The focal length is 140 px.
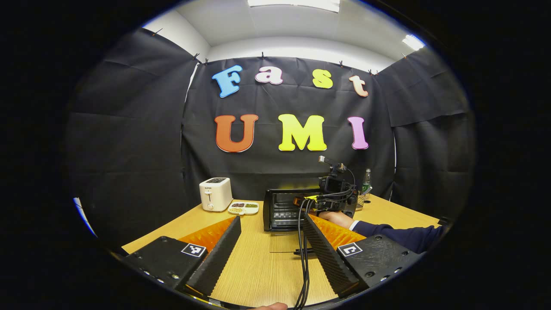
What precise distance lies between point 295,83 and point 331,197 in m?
0.949

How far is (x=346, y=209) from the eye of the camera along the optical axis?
1.134 ft

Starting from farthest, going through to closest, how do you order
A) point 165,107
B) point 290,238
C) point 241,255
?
point 165,107 > point 290,238 > point 241,255

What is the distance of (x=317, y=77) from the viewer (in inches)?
35.62

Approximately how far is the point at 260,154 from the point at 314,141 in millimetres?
362

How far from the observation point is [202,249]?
2.46 inches

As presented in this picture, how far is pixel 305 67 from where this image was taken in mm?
894

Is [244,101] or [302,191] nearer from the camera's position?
[302,191]

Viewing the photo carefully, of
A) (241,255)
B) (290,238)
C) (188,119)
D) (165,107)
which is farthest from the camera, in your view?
(188,119)

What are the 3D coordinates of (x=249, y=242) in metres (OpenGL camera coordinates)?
(-0.073, -0.289, -0.339)

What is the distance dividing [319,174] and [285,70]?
932mm

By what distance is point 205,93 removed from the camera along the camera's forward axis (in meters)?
0.826

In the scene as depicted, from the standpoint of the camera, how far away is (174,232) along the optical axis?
304 mm

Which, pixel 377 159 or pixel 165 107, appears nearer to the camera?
pixel 165 107

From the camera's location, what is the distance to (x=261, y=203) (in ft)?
2.351

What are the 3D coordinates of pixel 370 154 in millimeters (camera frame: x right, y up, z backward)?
(731, 32, -853)

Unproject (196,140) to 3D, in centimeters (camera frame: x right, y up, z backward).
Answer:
(-51.8, 13.9, -80.9)

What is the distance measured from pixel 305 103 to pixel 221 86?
63.8 centimetres

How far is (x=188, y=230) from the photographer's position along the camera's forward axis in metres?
0.350

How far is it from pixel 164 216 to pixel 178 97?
88.9cm

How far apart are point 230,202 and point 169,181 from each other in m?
0.434

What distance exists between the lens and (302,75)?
2.927 feet

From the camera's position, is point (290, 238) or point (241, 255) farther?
point (290, 238)
